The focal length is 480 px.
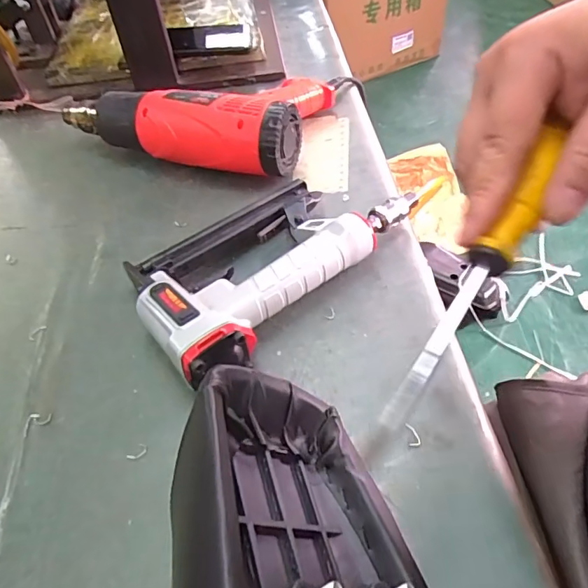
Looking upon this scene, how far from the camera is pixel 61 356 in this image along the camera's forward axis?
14.22 inches

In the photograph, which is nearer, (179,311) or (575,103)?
(575,103)

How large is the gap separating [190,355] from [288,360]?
0.078 metres

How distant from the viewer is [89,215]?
47.3 cm

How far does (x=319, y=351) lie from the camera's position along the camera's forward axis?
0.350 meters

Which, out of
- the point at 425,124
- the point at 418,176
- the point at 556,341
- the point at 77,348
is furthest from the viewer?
the point at 425,124

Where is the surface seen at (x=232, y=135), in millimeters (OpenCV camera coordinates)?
(-58, -148, 448)

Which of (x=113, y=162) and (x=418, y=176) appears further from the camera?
(x=418, y=176)

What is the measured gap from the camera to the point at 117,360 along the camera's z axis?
14.16 inches

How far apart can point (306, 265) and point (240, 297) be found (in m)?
0.056

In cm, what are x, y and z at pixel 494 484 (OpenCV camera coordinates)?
(11.8, 11.2, 28.1)

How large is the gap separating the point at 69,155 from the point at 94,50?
8.54 inches

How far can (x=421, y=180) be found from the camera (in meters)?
1.608

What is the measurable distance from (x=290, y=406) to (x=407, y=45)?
7.827 feet

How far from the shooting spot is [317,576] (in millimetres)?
225

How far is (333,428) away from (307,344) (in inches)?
3.51

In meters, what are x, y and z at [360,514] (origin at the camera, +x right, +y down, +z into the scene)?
(0.035, 0.116, 0.251)

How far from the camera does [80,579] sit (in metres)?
0.261

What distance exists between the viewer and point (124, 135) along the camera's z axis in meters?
0.502

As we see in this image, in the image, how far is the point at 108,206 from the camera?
482 mm

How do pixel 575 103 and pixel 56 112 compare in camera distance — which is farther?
pixel 56 112

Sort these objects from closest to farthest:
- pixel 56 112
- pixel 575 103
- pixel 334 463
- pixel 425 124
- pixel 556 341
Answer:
1. pixel 575 103
2. pixel 334 463
3. pixel 56 112
4. pixel 556 341
5. pixel 425 124

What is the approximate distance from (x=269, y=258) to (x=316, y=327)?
90 millimetres
